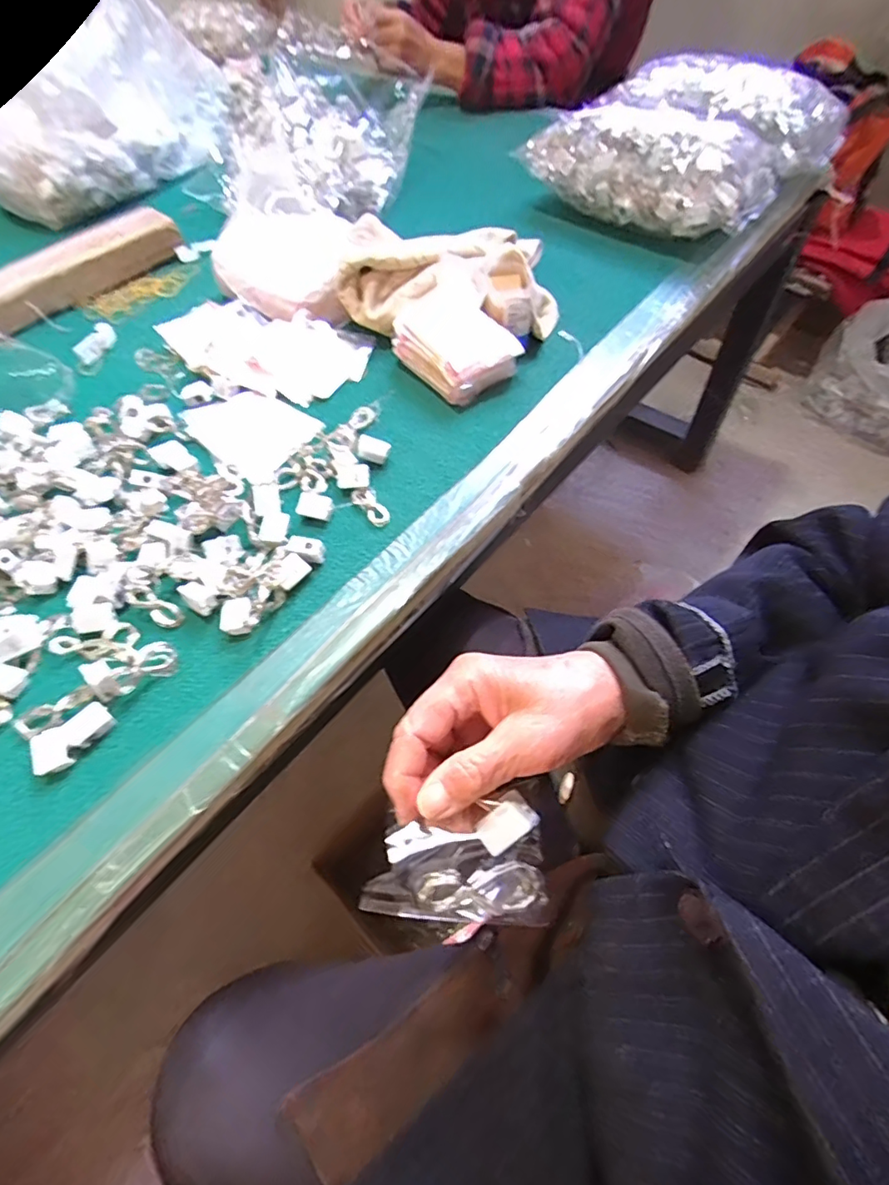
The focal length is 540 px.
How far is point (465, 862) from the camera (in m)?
0.244
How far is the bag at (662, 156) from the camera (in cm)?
68.8
